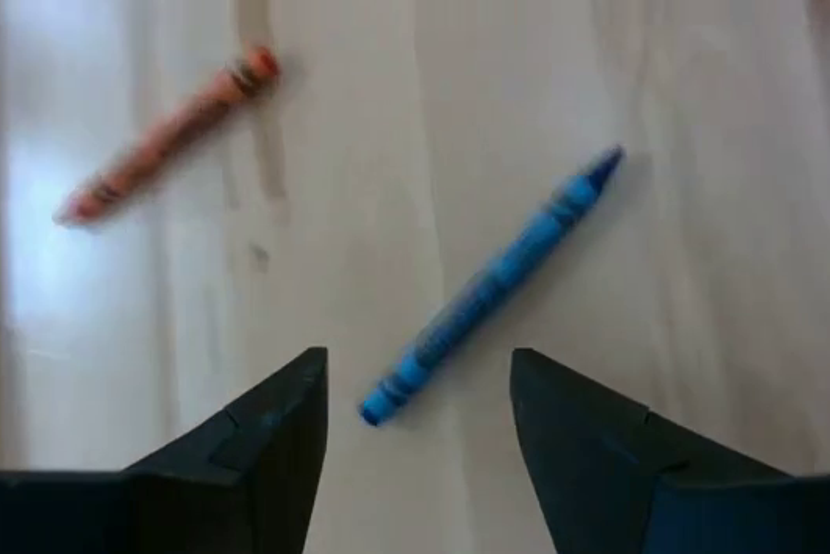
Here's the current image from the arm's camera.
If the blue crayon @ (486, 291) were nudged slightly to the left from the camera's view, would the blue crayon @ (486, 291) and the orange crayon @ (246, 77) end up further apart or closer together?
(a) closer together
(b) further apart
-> (a) closer together
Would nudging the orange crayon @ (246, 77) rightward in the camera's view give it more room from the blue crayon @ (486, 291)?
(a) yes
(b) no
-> (b) no
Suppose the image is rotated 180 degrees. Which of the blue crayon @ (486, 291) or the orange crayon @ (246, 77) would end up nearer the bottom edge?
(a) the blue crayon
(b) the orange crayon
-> (b) the orange crayon
